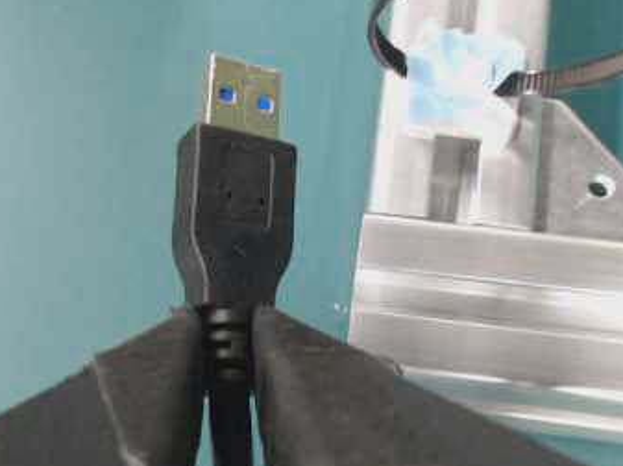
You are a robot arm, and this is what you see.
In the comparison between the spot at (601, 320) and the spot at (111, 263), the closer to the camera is the spot at (601, 320).
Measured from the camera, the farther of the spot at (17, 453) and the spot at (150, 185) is the spot at (150, 185).
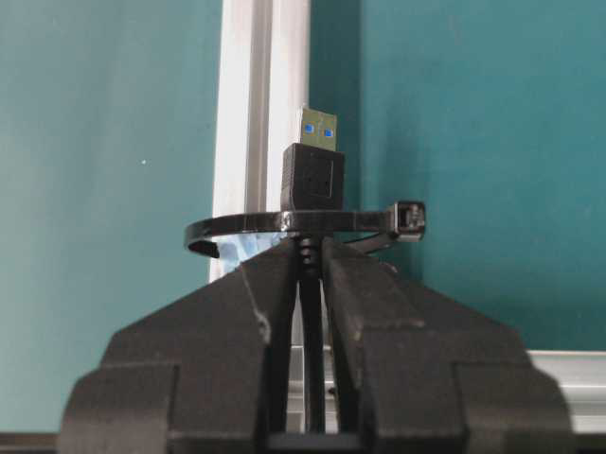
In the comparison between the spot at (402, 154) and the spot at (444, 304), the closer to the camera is the spot at (444, 304).
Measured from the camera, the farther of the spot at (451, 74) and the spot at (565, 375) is the spot at (451, 74).
